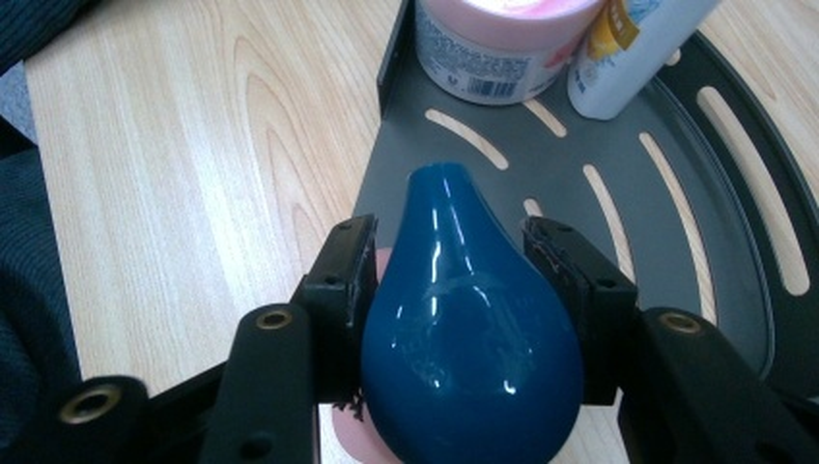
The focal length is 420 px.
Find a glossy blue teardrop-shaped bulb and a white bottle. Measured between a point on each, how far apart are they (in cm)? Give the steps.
Glossy blue teardrop-shaped bulb: pixel (474, 364), depth ≈ 6.8 cm
White bottle: pixel (640, 29), depth ≈ 17.6 cm
Offset across the image ≈ 13.8 cm
Depth offset = 17.6 − 6.8 = 10.8 cm
Straight-line distance = √(offset across the image² + depth offset²) = √(13.8² + 10.8²) = 17.5 cm
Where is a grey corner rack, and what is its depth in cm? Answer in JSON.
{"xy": [765, 316], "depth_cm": 21.2}
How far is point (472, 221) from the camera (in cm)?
8.1
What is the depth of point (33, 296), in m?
0.247
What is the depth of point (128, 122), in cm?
24.0
